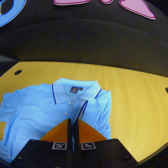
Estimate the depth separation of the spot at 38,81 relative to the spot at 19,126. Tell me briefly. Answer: About 0.163 m further away.
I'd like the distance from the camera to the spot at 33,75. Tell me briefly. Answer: 0.349 m.
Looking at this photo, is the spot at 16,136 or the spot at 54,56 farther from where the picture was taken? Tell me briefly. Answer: The spot at 54,56 is further away.
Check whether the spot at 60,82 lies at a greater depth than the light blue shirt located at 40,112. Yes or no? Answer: Yes.
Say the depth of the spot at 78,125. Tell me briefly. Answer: Around 0.113 m.
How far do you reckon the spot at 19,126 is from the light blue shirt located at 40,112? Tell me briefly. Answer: 0.085 m or so.
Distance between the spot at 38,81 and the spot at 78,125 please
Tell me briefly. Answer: 0.289 m or so.
